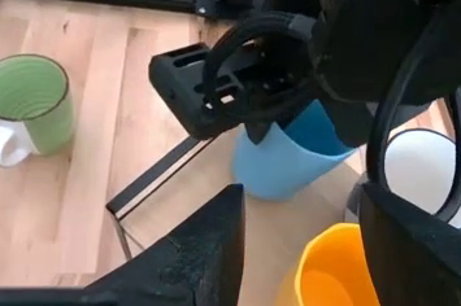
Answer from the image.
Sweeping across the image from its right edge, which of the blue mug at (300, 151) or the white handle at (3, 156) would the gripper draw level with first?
the blue mug

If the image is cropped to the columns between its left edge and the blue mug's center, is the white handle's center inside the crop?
yes

